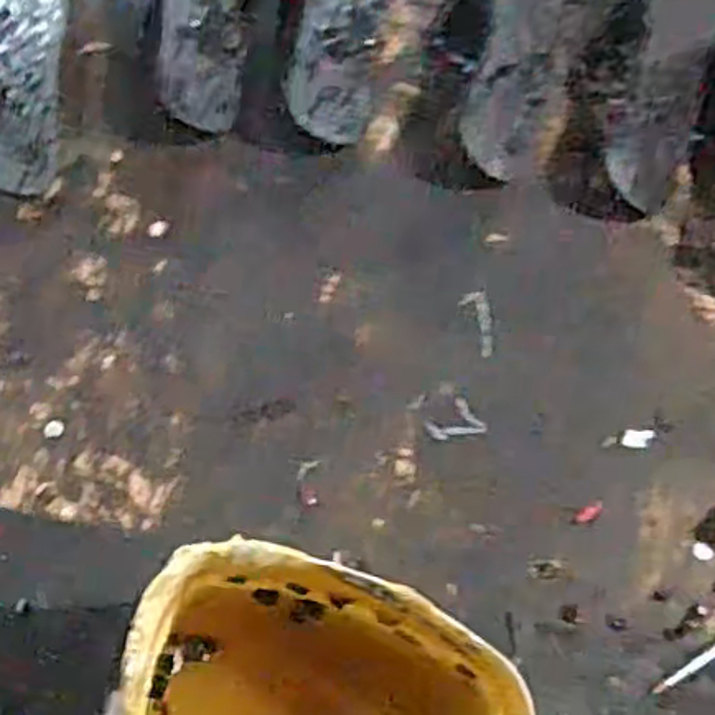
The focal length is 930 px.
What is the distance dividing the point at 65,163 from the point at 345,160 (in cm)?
20.9

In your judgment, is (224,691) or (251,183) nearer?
(224,691)

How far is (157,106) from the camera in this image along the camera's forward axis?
2.377ft

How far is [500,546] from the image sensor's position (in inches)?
24.09

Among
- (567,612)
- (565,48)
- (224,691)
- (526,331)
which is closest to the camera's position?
(224,691)

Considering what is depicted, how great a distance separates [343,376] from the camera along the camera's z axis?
65.1 cm

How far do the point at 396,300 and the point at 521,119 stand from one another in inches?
6.57

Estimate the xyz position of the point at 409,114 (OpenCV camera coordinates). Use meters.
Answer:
(0.036, -0.179, 0.731)

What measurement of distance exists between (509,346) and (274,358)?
0.163 meters

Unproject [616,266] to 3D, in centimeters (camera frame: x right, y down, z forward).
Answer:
(17.9, -6.1, 69.6)

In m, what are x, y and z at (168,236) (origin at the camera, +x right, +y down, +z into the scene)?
(-0.139, -0.089, 0.687)

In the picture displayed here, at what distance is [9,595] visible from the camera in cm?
56.1

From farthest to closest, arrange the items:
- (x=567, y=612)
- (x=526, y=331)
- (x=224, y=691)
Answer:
(x=526, y=331) > (x=567, y=612) > (x=224, y=691)

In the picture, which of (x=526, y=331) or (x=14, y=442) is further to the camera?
(x=526, y=331)

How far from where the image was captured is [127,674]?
430 mm

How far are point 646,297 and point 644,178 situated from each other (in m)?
0.092

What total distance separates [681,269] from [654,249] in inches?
0.92

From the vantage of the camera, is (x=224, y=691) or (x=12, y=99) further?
(x=12, y=99)

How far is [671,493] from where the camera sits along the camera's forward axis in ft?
2.093

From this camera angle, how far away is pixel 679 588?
0.610m

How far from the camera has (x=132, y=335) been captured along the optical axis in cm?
64.8

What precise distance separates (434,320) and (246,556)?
0.278 m

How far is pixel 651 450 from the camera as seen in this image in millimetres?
645
